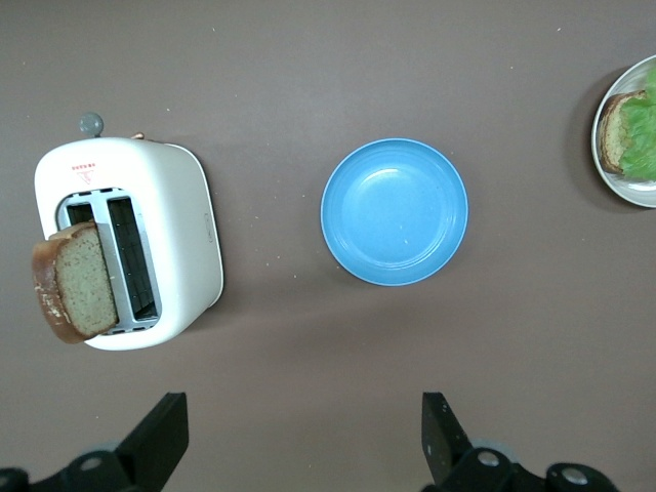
(1) in camera coordinates (x right, y down, z forward), what is the position of the toaster? use mm.
Solution: (-188, -61, 393)
(2) Compute the position of the lettuce relative to the camera in mm. Axis convention: x right, y down, z forward.
Solution: (401, -180, 513)
(3) Measured from the camera, what are the coordinates of the slice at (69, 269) along x right, y down, z forward? Please use mm.
Solution: (-234, 17, 352)
